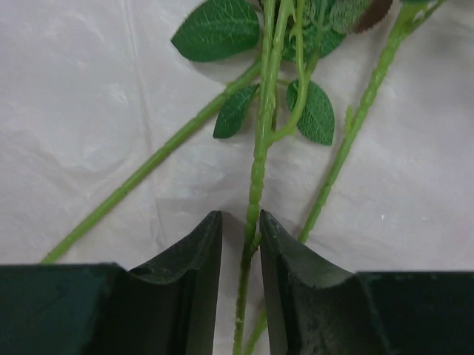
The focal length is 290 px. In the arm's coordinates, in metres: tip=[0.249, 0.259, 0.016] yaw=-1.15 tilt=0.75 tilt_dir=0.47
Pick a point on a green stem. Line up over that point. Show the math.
Green stem: at (211, 109)
Where the gripper would land: (240, 215)
Error right in the picture ≈ -0.014 m
Error up in the picture ≈ 0.054 m
Picture right, in the arm's axes = (cos(yaw), sin(yaw)) = (cos(-1.15), sin(-1.15)) = (0.408, -0.913)
Picture up, in the arm's axes = (-sin(yaw), cos(yaw)) = (0.913, 0.408)
Move = error right × picture right + error up × picture up = -0.014 × (0.408, -0.913) + 0.054 × (0.913, 0.408) = (0.044, 0.035) m
Goal = tip + move = (0.249, 0.259) + (0.044, 0.035) = (0.293, 0.294) m
Length of the move = √(0.044² + 0.035²) = 0.056 m
Already lined up (within 0.02 m)? 0.056 ≥ 0.02, so no
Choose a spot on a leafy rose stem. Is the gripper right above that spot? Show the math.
Leafy rose stem: at (402, 29)
Where the gripper would land: (240, 215)
Error right in the picture ≈ 0.071 m
Error up in the picture ≈ 0.087 m
Picture right, in the arm's axes = (cos(yaw), sin(yaw)) = (cos(-1.15), sin(-1.15)) = (0.408, -0.913)
Picture up, in the arm's axes = (-sin(yaw), cos(yaw)) = (0.913, 0.408)
Move = error right × picture right + error up × picture up = 0.071 × (0.408, -0.913) + 0.087 × (0.913, 0.408) = (0.108, -0.029) m
Goal = tip + move = (0.249, 0.259) + (0.108, -0.029) = (0.357, 0.230) m
Length of the move = √(0.108² + (-0.029)²) = 0.112 m
Lined up (within 0.02 m)? 0.112 ≥ 0.02, so no
